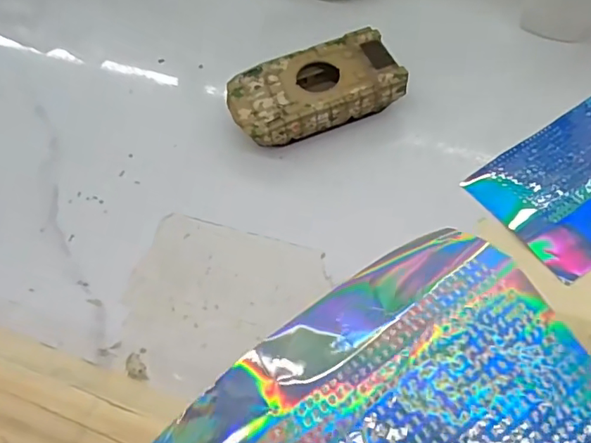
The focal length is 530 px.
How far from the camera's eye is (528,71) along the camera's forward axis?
32.1cm

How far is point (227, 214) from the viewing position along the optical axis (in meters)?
0.288

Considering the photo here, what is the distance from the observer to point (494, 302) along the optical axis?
0.527 ft

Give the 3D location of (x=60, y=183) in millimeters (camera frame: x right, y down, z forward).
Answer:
(-134, -22, 312)

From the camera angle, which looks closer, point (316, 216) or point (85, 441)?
point (85, 441)

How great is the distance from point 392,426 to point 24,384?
0.179 metres

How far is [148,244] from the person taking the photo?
0.283 metres

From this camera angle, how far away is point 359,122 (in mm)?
310

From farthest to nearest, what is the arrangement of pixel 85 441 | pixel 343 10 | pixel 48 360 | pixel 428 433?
pixel 343 10 → pixel 48 360 → pixel 85 441 → pixel 428 433

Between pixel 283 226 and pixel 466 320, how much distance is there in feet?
0.447

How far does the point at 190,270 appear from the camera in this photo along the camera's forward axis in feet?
0.891

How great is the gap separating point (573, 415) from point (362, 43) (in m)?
0.231

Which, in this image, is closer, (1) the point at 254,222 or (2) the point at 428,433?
(2) the point at 428,433

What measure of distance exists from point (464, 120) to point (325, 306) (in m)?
0.177

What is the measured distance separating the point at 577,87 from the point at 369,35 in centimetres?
12.8

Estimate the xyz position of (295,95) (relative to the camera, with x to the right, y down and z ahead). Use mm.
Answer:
(0, -70, 294)

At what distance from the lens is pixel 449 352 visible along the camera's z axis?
156 millimetres

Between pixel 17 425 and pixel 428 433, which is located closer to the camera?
pixel 428 433

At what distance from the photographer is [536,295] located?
6.32 inches

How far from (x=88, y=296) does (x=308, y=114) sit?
0.146m

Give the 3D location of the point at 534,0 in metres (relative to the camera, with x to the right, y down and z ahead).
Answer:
(0.151, -0.140, 0.325)

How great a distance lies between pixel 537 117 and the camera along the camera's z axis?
0.298 metres

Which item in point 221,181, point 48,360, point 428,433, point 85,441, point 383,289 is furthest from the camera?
point 221,181
